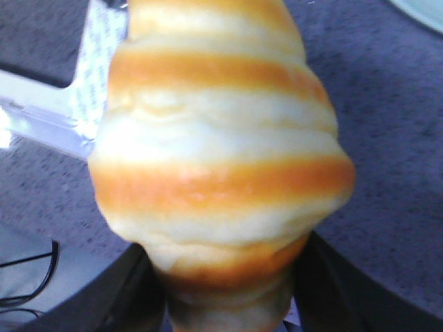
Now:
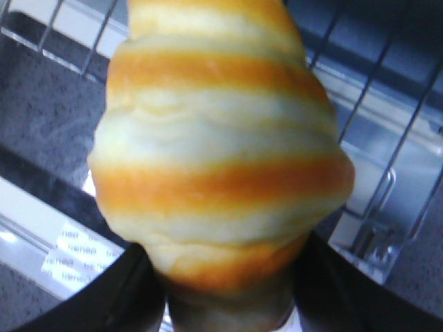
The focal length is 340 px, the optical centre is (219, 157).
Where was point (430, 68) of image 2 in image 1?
out of view
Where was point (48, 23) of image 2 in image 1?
out of view
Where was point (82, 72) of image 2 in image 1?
out of view
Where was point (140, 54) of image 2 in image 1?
moved
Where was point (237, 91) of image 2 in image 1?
moved
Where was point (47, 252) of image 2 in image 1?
out of view
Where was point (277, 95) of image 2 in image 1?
moved
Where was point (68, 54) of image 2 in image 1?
out of view
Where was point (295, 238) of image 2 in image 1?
on the gripper
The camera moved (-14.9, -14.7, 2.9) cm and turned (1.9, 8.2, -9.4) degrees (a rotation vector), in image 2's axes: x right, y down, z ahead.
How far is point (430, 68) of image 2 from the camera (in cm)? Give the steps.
Match in image 1: out of view, so can't triangulate
Depth by eye ≈ 18.6 cm
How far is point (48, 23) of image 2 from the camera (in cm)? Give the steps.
Match in image 1: out of view, so can't triangulate
Depth by eye ≈ 19.6 cm
